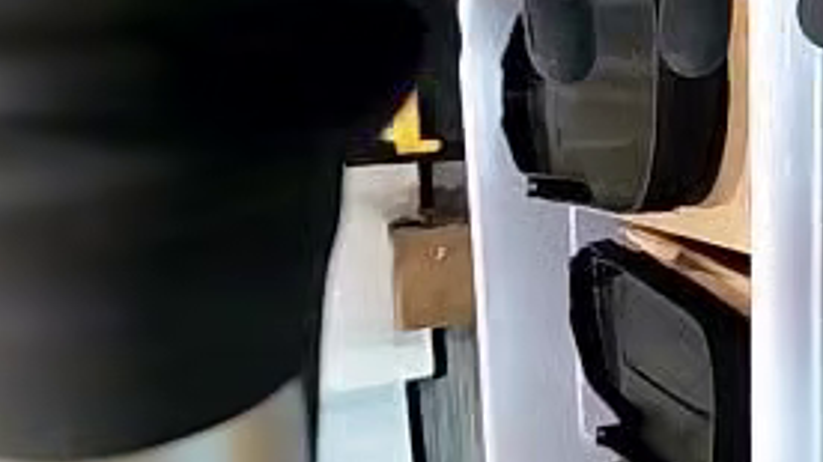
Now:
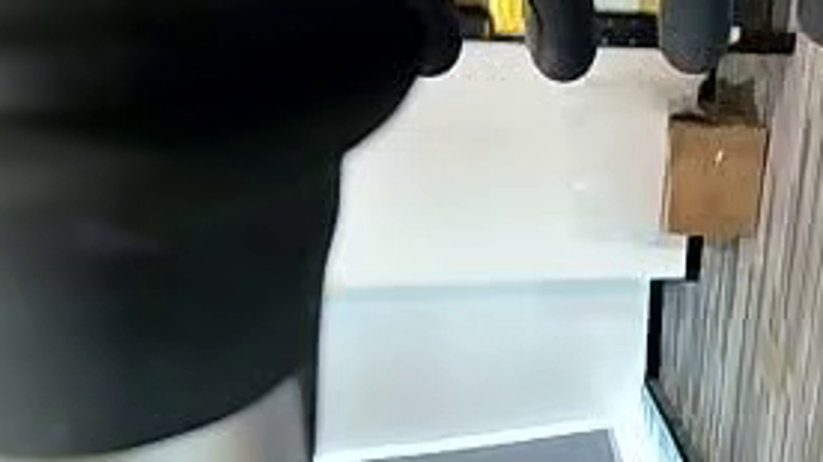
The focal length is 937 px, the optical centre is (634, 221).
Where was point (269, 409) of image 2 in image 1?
on the gripper
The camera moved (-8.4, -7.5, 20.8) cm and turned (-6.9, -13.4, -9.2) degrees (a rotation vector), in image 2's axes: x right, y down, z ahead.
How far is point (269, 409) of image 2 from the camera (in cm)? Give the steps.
In image 1: it moves with the camera, so can't triangulate
Depth by eye ≈ 6.2 cm
